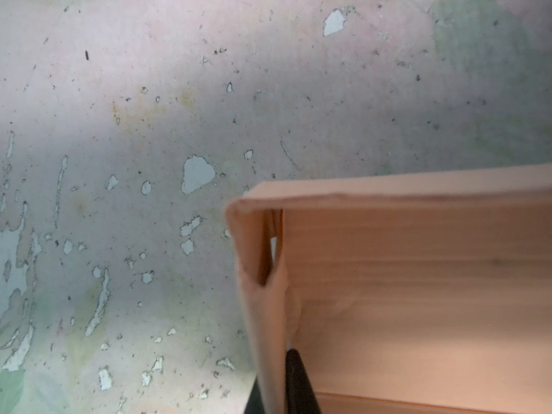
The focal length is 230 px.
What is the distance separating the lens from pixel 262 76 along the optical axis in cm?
12.9

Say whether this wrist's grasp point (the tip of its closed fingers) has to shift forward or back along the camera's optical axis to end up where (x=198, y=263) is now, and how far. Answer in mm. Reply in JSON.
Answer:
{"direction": "forward", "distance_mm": 38}

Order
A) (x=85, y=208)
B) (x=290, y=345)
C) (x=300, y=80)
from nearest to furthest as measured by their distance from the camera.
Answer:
1. (x=290, y=345)
2. (x=300, y=80)
3. (x=85, y=208)

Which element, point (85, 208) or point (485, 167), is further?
point (85, 208)

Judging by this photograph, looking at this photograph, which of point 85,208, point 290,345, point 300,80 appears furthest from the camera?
point 85,208

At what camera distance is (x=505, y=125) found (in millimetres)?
104

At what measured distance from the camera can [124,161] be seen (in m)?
0.142

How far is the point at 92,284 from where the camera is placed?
140 millimetres

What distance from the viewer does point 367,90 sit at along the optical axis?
4.62 inches

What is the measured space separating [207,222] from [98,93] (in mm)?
103

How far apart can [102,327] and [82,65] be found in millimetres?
151

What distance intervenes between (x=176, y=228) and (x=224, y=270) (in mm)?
36

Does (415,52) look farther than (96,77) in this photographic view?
No

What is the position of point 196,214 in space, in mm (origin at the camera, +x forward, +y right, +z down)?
(130, -44, 4)

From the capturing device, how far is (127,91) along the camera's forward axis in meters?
0.145

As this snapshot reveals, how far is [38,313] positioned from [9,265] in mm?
37

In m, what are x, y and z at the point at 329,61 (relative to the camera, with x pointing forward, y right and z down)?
(0.122, 0.027, -0.068)

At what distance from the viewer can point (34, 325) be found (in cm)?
14.7

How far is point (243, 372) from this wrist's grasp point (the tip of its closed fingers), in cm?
4.1

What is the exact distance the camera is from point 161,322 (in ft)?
0.424

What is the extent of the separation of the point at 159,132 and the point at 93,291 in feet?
0.320

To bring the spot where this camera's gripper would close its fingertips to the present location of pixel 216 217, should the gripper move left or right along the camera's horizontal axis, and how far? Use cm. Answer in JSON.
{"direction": "left", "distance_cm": 3.3}

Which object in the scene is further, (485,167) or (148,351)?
(148,351)

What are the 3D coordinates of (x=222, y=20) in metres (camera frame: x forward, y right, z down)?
(0.136, -0.029, -0.095)

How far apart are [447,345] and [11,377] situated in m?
0.258

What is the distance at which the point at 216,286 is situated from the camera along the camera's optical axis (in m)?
0.124

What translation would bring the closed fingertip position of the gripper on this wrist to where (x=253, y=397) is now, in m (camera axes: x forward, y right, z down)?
(-0.025, -0.007, -0.005)
